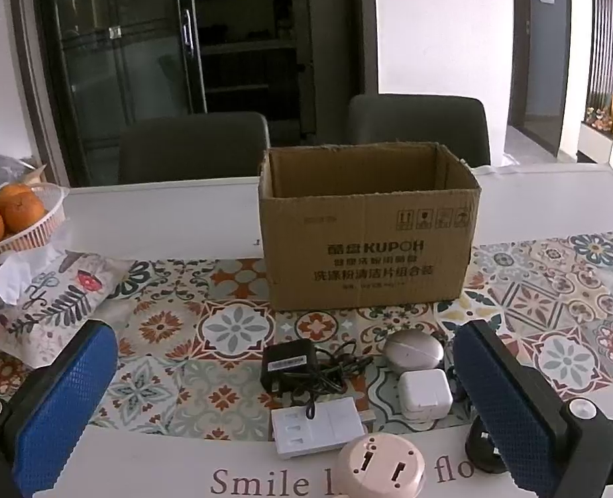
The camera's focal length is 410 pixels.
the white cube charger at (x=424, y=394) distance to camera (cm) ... 33.7
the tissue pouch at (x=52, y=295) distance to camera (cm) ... 41.7
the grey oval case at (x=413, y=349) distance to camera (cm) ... 38.2
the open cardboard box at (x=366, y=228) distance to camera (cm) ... 40.4
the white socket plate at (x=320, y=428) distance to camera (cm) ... 32.9
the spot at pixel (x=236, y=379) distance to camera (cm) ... 39.9
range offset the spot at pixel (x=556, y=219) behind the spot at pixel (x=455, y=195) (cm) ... 23.6
